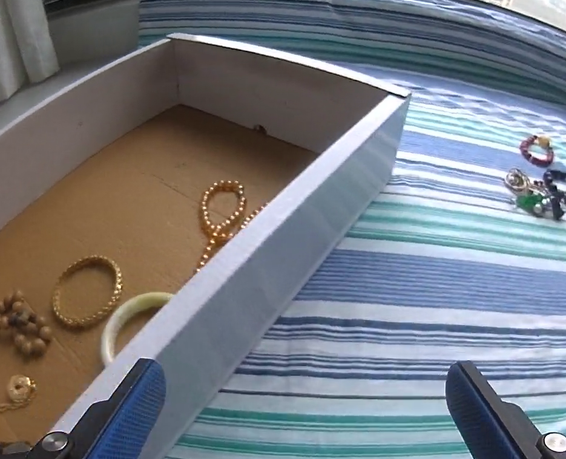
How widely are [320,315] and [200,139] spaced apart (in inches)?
10.09

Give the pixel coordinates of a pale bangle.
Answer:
(131, 320)

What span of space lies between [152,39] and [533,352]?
72.2 cm

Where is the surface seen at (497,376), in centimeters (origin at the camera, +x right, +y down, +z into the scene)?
(15.9, 10.7, 22.9)

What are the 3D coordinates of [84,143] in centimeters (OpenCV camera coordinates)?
(-23.1, -10.4, 38.6)

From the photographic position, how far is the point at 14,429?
0.194 meters

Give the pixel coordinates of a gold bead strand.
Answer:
[221, 215]

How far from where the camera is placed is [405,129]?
1.448ft

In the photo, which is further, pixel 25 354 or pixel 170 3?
pixel 170 3

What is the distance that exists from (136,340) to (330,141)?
0.288 m

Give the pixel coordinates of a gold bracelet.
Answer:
(86, 297)

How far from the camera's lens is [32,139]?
321 millimetres

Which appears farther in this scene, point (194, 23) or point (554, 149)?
point (194, 23)

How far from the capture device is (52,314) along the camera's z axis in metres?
0.261

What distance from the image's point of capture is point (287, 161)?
388 mm

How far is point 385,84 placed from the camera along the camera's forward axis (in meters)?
0.311

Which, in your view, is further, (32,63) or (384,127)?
(32,63)

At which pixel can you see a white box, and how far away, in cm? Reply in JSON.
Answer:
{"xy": [306, 224], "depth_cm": 23.0}

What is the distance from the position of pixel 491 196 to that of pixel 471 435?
1.133ft

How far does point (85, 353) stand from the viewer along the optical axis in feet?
0.786

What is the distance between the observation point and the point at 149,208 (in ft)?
1.118

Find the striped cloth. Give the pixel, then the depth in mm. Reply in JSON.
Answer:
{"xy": [428, 345], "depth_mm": 250}

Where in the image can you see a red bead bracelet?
(537,149)
